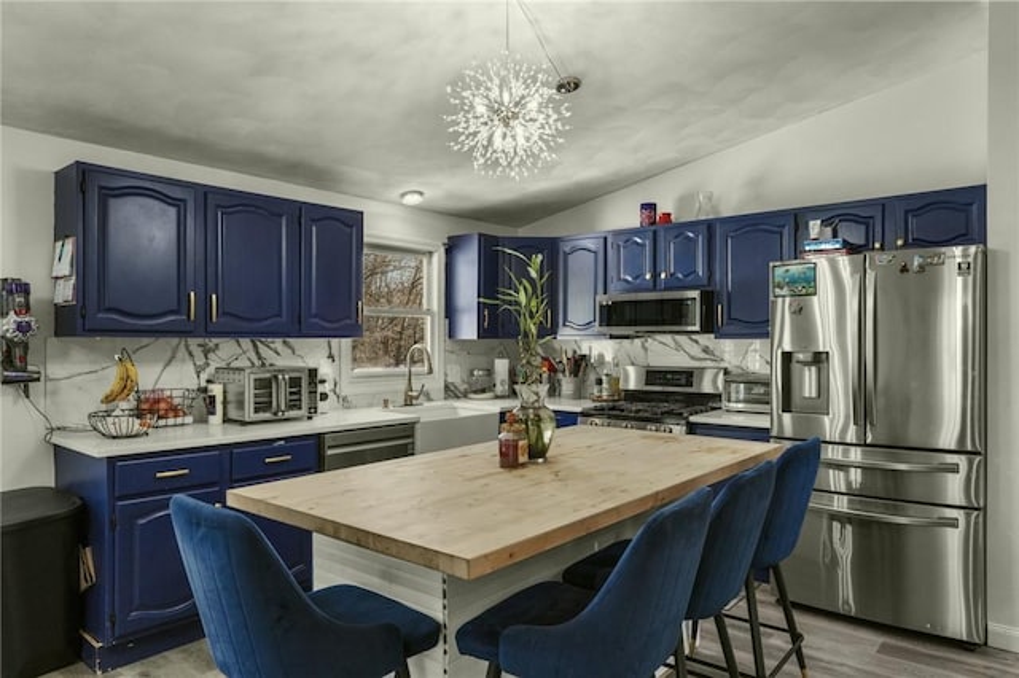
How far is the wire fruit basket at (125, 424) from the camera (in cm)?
305.9
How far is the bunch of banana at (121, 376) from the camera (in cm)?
330.1
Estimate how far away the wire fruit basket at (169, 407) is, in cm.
353.1
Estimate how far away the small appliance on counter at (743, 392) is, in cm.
446.1
